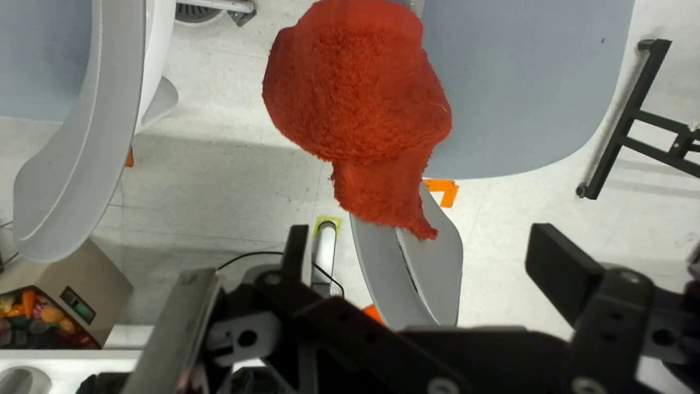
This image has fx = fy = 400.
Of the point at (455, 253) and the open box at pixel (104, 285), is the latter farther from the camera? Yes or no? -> Yes.
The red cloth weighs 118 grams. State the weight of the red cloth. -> The red cloth weighs 118 grams.
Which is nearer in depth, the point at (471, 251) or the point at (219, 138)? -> The point at (219, 138).
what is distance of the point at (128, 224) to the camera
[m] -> Roughly 1.30 meters.
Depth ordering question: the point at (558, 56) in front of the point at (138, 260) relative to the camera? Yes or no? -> Yes.
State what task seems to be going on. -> The gripper seems to be about to pick up or move the red cloth.
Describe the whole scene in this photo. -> A fluffy red cloth is draped over a grey surface with a rounded edge, hanging down over a curved grey piece beneath it. Dark gripper parts fill the bottom of the view, and a cardboard box holding colourful items sits at the lower left. A pale floor, a black metal frame and a few orange pieces are also visible.
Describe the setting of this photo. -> It is an indoor space with a pale, off-white floor and grey furniture-like pieces.
